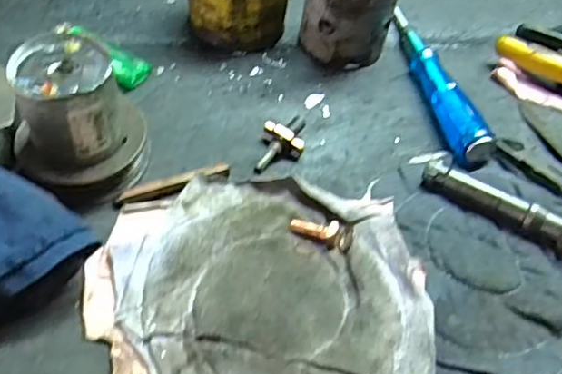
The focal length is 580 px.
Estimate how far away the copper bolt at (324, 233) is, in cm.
32.1
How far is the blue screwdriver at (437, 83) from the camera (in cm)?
42.7
